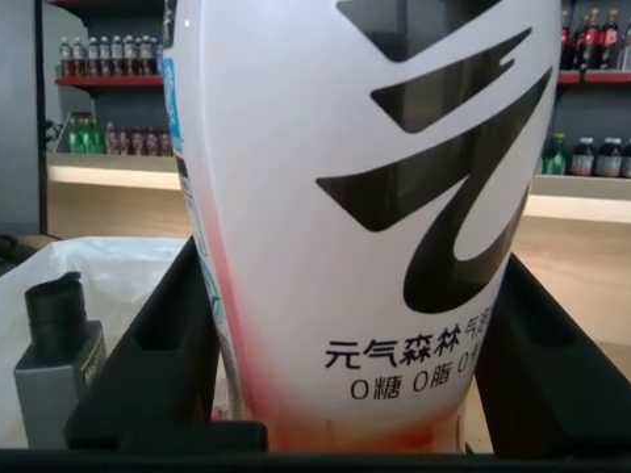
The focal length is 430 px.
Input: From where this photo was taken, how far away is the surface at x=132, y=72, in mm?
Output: 1796 millimetres
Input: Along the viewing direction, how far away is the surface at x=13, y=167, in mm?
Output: 505 millimetres
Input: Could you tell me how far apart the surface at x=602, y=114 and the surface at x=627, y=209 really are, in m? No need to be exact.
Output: 1.61 metres
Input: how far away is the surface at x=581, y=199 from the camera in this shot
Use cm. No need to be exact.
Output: 39 centimetres
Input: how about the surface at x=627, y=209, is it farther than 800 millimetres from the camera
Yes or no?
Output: no
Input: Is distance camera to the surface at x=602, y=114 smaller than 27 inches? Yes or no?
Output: no
